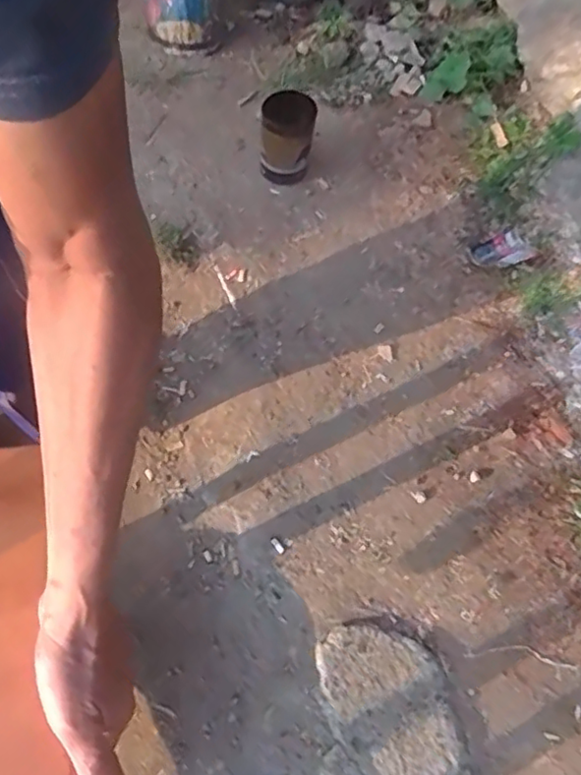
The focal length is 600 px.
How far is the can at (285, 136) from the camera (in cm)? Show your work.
Edge pixels: (289, 89), (288, 184)
Real size ≈ 18.5 cm
Size in pixels = sqrt((289 - 288)^2 + (184 - 89)^2) = 95 px
Depth = focal length * real size / size in pixels = 600 * 18.5 / 95 = 116.8 cm
